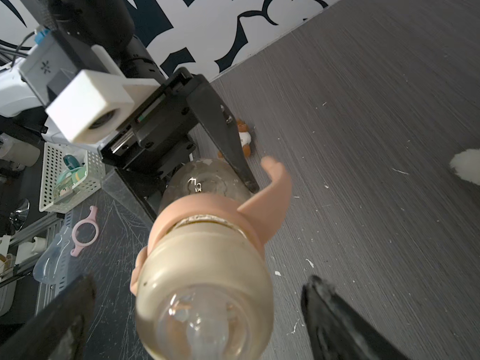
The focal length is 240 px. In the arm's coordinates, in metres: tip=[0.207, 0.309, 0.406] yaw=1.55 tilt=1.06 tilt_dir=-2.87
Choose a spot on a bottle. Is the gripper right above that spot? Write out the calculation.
Bottle: pixel (200, 275)
Where the gripper would land: (207, 285)
Offset right in the image ≈ 0.002 m
Offset up in the image ≈ 0.003 m
Image right, in the arm's axes = (cos(yaw), sin(yaw)) = (cos(1.55), sin(1.55)) = (0.021, 1.000)
Image up, in the arm's axes = (-sin(yaw), cos(yaw)) = (-1.000, 0.021)
Move = offset right × image right + offset up × image up = 0.002 × (0.021, 1.000) + 0.003 × (-1.000, 0.021) = (-0.003, 0.002) m
Target = tip + move = (0.207, 0.309) + (-0.003, 0.002) = (0.204, 0.311) m
Length of the move = √((-0.003)² + 0.002²) = 0.004 m
Lined up (within 0.02 m)? 0.004 < 0.02, so yes
